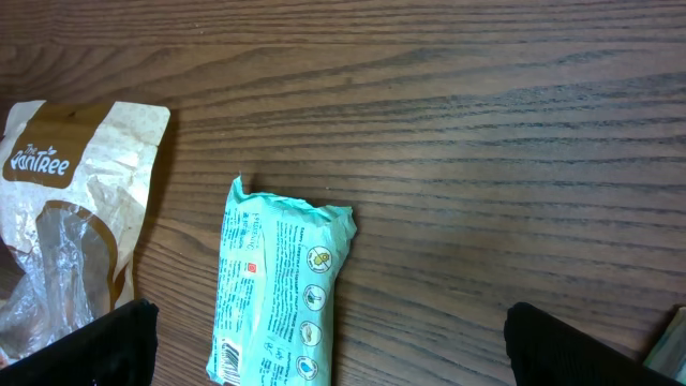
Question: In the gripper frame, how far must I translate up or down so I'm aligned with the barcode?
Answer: Down 0.094m.

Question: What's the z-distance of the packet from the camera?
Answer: 0.178m.

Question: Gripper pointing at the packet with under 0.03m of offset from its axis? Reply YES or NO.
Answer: NO.

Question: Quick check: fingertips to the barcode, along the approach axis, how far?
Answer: 0.064m.

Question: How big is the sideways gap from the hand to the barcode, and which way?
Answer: Left 0.062m.

